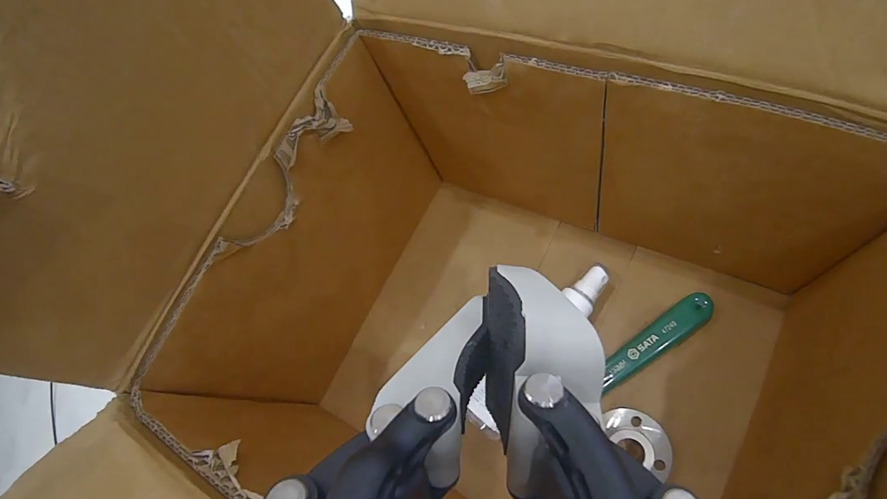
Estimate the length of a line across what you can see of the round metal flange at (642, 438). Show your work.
True size ≈ 5.1 cm
Opposite edges: (609, 410), (672, 463)
Apparent size = sqrt((672 - 609)^2 + (463 - 410)^2) = 82 px
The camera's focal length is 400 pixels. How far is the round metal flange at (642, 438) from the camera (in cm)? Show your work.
Distance from the camera = focal length * true size / apparent size = 400 * 5.1 / 82 = 24.9 cm
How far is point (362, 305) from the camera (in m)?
0.327
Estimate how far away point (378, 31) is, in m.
0.224
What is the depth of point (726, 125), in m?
0.165
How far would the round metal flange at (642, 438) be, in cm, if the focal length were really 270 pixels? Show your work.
Distance from the camera = focal length * true size / apparent size = 270 * 5.1 / 82 = 16.8 cm
